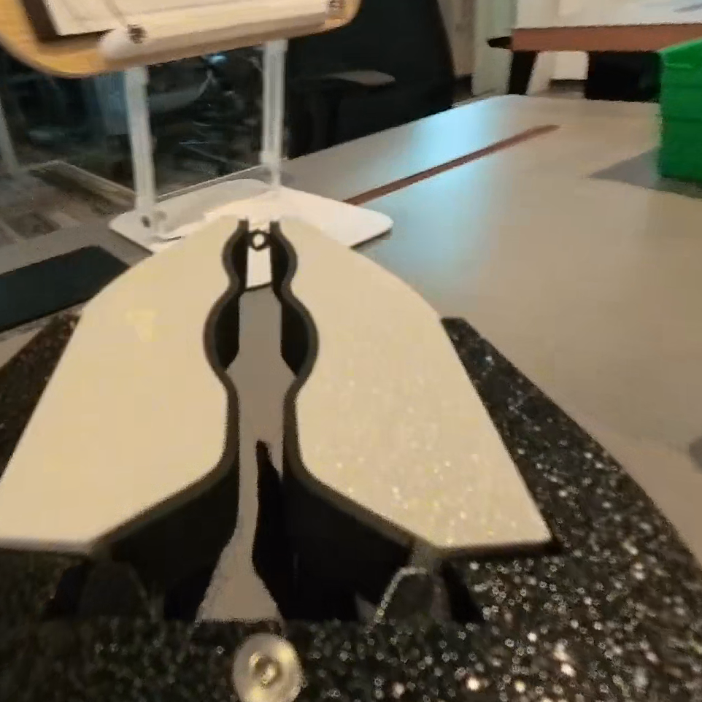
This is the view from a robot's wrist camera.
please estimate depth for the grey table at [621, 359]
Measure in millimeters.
Estimated at 315 mm.
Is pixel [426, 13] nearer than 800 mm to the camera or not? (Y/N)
N
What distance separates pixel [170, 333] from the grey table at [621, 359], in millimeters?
About 275 mm apart.
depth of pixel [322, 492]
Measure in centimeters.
Depth: 7.3 cm.
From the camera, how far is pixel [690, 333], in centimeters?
Roughly 33.4 cm.
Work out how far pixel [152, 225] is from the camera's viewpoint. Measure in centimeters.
Estimated at 44.7 cm.
